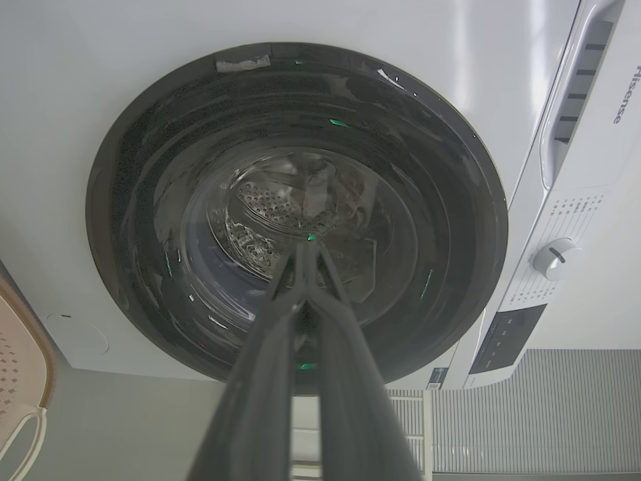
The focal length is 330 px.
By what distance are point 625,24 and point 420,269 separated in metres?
0.31

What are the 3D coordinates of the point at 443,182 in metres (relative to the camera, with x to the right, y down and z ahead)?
(0.128, -0.061, 0.345)

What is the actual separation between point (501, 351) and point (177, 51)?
2.143 ft

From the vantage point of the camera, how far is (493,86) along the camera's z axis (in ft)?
1.03

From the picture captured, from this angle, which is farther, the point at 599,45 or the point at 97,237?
the point at 97,237

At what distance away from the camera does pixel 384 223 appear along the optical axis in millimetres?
422

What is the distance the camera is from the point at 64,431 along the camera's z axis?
0.62m

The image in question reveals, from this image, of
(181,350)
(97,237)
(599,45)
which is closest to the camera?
(599,45)

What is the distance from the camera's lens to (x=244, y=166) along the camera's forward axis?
1.245ft

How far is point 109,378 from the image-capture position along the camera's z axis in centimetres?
75.5

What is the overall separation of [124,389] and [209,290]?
55.6 centimetres

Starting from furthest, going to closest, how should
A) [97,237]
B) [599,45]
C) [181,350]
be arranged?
[181,350] → [97,237] → [599,45]

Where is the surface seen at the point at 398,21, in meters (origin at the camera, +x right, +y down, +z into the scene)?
(0.069, -0.194, 0.282)

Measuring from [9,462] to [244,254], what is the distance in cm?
38.4

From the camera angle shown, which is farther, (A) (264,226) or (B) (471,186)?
(A) (264,226)

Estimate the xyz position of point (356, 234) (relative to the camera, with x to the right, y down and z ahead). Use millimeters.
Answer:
(50, -9, 458)

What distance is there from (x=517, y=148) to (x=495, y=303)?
0.826 feet

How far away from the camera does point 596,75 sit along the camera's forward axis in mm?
313

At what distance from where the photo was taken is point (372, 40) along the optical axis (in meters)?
0.29

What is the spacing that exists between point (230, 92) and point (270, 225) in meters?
0.21

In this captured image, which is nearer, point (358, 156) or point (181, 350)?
point (358, 156)

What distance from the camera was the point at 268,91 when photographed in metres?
0.29

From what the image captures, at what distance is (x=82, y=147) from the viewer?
1.185 ft
